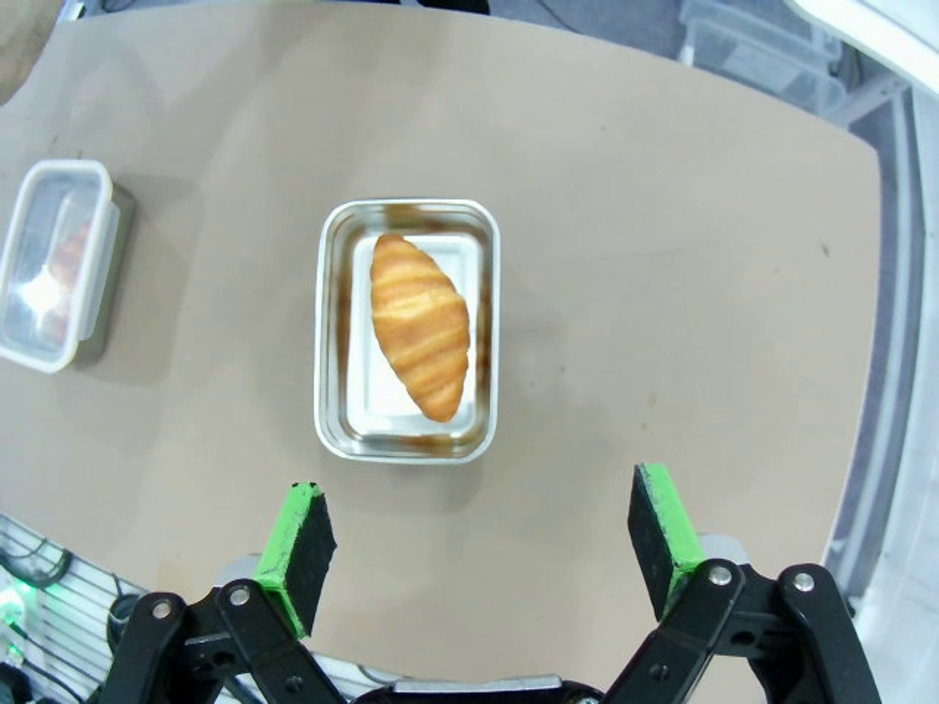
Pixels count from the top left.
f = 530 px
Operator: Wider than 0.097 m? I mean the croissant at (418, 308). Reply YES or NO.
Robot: NO.
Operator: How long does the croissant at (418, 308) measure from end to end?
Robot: 0.118 m.
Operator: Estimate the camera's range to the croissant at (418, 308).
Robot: 0.366 m.
